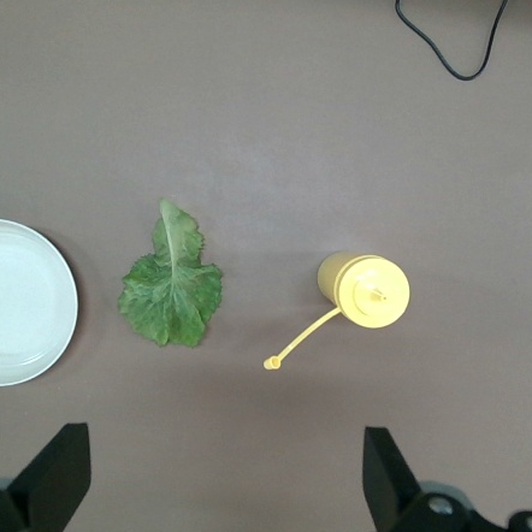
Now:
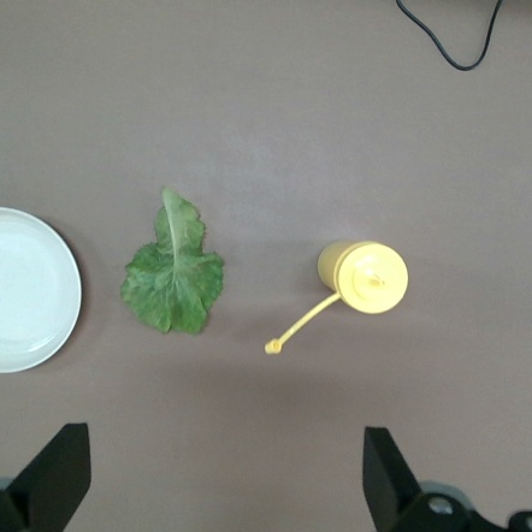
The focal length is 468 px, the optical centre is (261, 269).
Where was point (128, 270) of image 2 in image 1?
[125, 282]
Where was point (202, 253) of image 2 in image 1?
[201, 265]
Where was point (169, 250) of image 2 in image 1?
[166, 262]
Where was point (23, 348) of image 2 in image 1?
[19, 361]
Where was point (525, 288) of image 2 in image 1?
[528, 300]
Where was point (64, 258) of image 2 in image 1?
[60, 269]
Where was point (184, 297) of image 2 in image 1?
[182, 310]
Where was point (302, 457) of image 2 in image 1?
[302, 472]
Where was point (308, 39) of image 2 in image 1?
[308, 48]
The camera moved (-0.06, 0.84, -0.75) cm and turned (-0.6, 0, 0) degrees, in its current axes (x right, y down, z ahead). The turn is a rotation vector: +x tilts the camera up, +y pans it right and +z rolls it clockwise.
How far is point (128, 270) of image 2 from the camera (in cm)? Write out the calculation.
Same point in image 1: (125, 282)
Lens distortion: small
Corrected for the turn = (125, 282) rotated by (0.6, 0, 0) degrees = (125, 277)
Parallax in y = 277 − 270 = 7 px, too small to triangulate
Depth ≈ 56.3 cm
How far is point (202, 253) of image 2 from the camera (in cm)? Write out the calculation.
Same point in image 1: (201, 265)
Lens distortion: small
Corrected for the turn = (201, 265) rotated by (0.6, 0, 0) degrees = (201, 260)
Parallax in y = 260 − 253 = 7 px, too small to triangulate
Depth ≈ 56.9 cm
